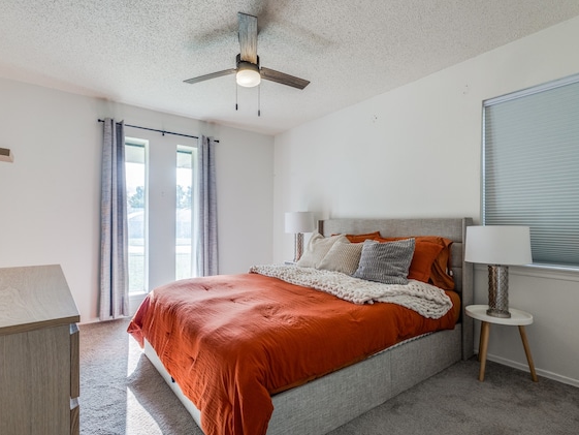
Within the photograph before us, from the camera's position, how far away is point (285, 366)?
1496 mm

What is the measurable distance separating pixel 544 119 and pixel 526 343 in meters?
1.76

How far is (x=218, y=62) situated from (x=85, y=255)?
271 centimetres

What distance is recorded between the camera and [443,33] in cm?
247

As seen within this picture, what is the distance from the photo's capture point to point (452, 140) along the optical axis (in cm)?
301

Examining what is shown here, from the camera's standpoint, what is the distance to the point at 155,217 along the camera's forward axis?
4017 mm

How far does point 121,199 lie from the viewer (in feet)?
12.1

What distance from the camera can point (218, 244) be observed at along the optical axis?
4537 millimetres

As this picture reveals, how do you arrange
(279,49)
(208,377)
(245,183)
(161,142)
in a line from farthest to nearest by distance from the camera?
(245,183), (161,142), (279,49), (208,377)

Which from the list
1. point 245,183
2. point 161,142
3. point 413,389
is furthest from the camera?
point 245,183

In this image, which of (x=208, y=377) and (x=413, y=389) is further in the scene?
(x=413, y=389)

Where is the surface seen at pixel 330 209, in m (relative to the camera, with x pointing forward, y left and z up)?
(4.26, -0.57, 0.12)

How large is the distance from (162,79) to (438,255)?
3.24m

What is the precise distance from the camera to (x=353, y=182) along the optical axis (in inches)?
156

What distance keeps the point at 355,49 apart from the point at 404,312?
7.19 feet

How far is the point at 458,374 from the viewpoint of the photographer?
2.43 metres

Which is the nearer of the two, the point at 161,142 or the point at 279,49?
the point at 279,49

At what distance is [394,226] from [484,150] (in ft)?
3.52

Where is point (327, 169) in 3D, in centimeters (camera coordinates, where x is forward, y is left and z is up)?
(432, -53, 67)

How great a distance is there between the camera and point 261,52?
8.80 feet

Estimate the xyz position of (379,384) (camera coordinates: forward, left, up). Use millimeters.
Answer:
(1969, -570, -1071)

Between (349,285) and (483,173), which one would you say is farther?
(483,173)

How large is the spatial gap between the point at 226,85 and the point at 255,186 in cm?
199
